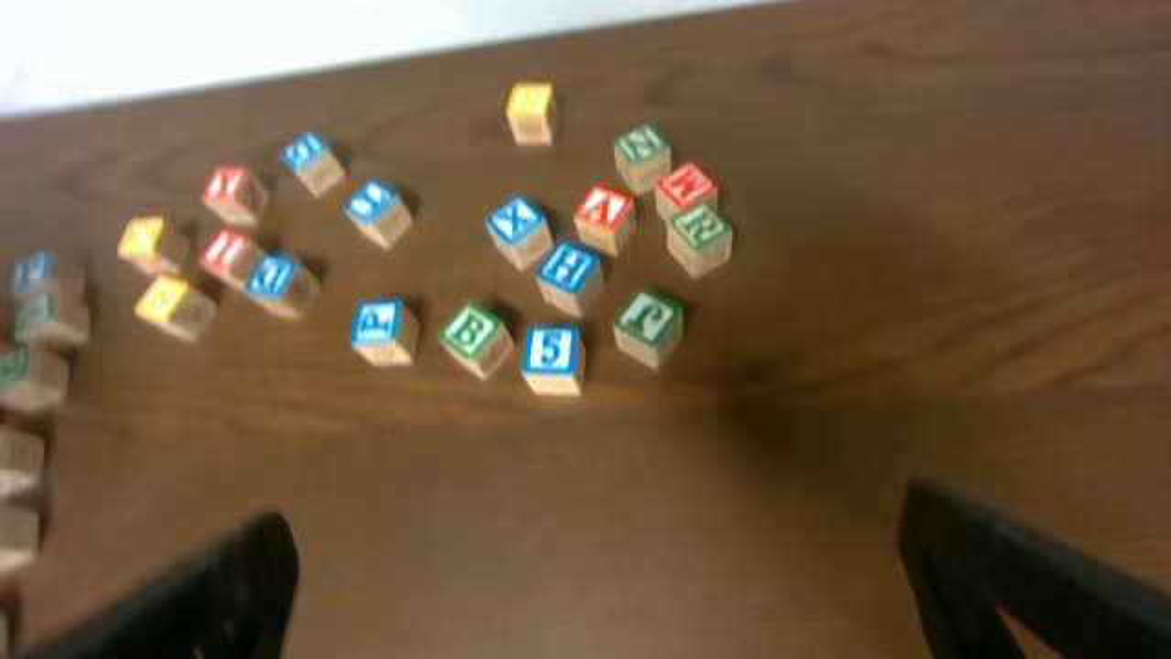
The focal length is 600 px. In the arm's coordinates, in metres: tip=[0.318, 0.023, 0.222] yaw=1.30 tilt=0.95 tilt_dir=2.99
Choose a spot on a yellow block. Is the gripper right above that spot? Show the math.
Yellow block: pixel (169, 290)
Going straight down, the gripper lands at: (651, 625)
Error right in the image ≈ -0.320 m
Error up in the image ≈ 0.203 m
Image right, in the arm's axes = (cos(yaw), sin(yaw)) = (cos(1.30), sin(1.30)) = (0.267, 0.964)
Image up, in the arm's axes = (-sin(yaw), cos(yaw)) = (-0.964, 0.267)
Move = error right × image right + error up × image up = -0.320 × (0.267, 0.964) + 0.203 × (-0.964, 0.267) = (-0.281, -0.254) m
New position = tip + move = (0.318, 0.023) + (-0.281, -0.254) = (0.037, -0.231) m
Distance to move = √((-0.281)² + (-0.254)²) = 0.379 m
Lined up (within 0.02 m)? 0.379 ≥ 0.02, so no
